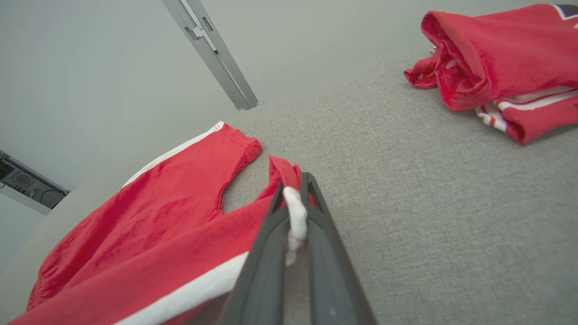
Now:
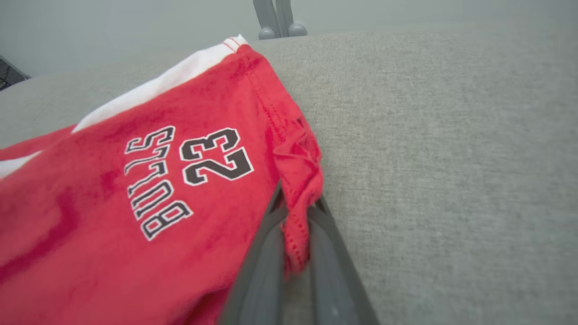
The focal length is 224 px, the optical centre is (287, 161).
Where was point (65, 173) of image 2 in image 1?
[157, 182]
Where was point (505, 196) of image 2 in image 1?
[320, 134]
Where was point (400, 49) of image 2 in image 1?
[293, 98]
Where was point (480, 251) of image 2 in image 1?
[310, 152]
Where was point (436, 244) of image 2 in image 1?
[296, 155]
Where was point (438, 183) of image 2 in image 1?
[299, 139]
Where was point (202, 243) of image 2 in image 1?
[218, 181]
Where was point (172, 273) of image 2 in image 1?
[209, 191]
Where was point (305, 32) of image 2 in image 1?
[267, 103]
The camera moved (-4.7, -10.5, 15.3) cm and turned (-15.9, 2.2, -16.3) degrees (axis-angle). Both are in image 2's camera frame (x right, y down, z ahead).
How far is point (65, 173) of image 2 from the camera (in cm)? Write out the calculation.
Match in image 1: (157, 182)
Lens distortion: too large to triangulate
Depth by eye ~ 11.7 cm
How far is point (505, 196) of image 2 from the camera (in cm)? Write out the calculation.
Match in image 1: (320, 134)
Lens distortion: too large to triangulate
Depth by eye ~ 9.2 cm
